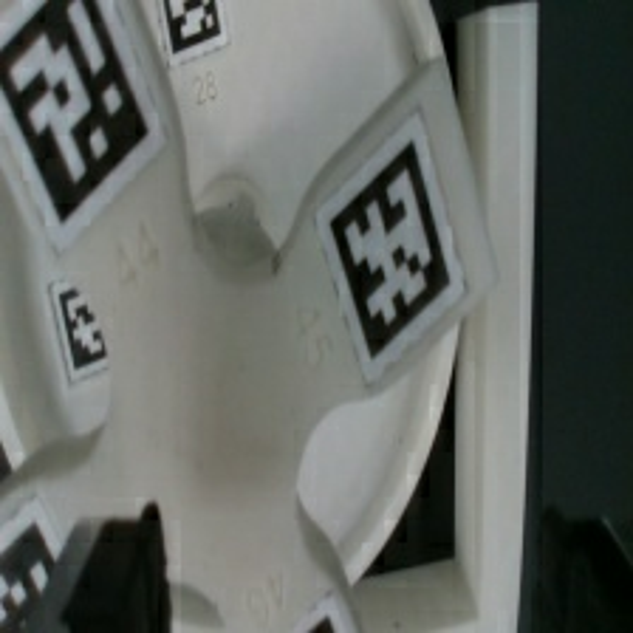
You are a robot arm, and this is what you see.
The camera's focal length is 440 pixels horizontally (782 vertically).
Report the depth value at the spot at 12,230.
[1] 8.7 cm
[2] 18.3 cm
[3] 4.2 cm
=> [2]
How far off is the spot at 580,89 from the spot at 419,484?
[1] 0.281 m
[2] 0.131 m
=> [2]
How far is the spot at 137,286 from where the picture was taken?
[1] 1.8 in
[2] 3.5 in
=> [2]
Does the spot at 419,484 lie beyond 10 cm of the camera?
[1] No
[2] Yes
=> [2]
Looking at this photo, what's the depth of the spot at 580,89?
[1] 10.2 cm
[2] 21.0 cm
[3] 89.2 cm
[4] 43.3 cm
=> [2]
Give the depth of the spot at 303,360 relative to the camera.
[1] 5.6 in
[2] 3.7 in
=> [2]
